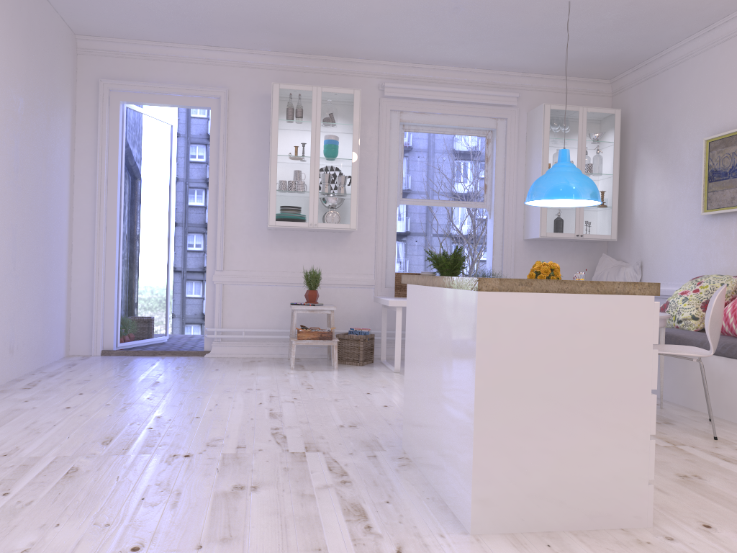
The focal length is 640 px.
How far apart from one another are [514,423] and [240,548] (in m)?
0.95

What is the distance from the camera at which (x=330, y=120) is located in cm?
588

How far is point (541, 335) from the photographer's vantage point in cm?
212

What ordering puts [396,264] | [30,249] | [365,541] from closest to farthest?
[365,541], [30,249], [396,264]

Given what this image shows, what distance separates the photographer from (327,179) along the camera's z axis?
588 centimetres

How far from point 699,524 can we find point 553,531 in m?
0.55

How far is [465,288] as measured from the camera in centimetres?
221

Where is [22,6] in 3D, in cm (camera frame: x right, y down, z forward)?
(-247, -193, 456)

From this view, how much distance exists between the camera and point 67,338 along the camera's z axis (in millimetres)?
5831

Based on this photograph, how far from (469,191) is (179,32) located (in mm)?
3182

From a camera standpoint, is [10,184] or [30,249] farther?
[30,249]

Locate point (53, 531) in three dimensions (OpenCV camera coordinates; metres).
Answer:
(-1.00, 0.81, 2.02)

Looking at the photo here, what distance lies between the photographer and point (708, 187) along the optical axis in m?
5.16

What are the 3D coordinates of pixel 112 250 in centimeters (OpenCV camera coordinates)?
(-241, -25, 600)

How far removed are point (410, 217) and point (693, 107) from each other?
193 inches

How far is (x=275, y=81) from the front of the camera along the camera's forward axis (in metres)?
6.18

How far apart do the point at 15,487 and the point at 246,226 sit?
13.0ft

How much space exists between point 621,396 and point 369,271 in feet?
14.1

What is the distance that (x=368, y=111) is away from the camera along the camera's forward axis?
20.8 ft

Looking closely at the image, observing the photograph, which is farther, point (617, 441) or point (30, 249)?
point (30, 249)

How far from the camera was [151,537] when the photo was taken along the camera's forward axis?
2.00 metres

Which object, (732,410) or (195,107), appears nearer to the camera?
(732,410)

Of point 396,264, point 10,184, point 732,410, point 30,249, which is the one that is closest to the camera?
point 732,410
